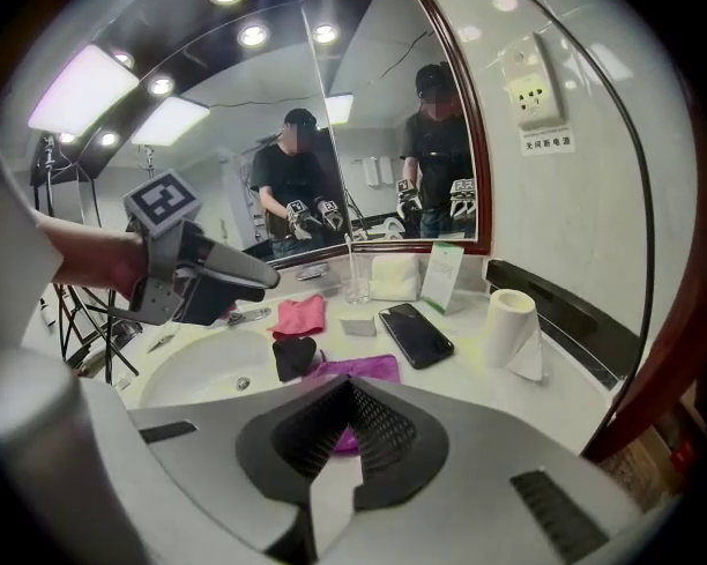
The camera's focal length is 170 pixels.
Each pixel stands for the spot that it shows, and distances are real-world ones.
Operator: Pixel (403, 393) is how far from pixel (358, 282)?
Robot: ~40.8cm
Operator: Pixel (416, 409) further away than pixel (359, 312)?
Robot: no
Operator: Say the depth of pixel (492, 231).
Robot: ~31.6cm
